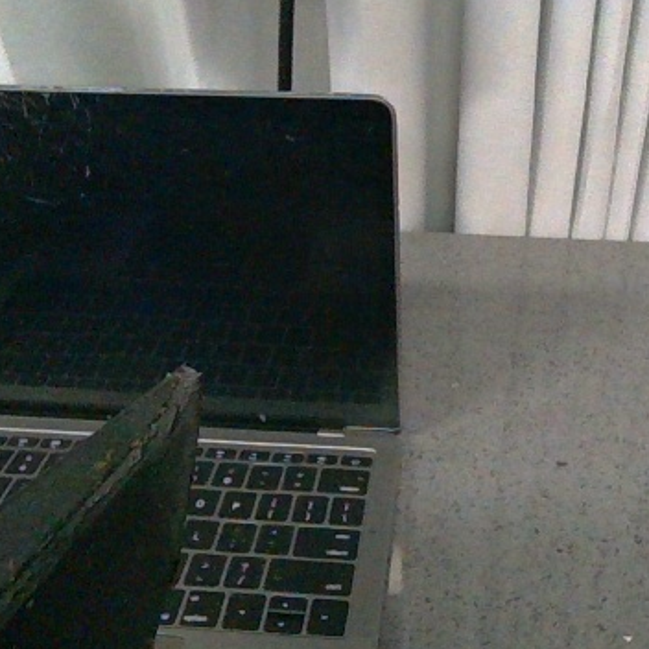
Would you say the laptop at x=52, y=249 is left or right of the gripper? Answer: left
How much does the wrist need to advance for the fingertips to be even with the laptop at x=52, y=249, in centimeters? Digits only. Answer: 23.1
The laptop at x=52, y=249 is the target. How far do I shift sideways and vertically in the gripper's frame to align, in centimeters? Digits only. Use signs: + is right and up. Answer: (-19.7, -12.2)
